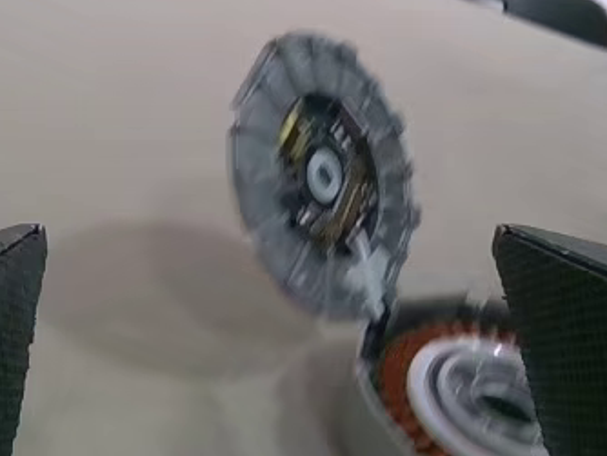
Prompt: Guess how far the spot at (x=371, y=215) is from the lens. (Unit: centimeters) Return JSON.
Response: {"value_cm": 24.6}

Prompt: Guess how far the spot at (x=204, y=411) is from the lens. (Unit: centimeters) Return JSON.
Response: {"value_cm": 21.7}

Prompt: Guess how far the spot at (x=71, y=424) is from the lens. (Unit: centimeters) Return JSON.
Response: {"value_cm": 20.0}

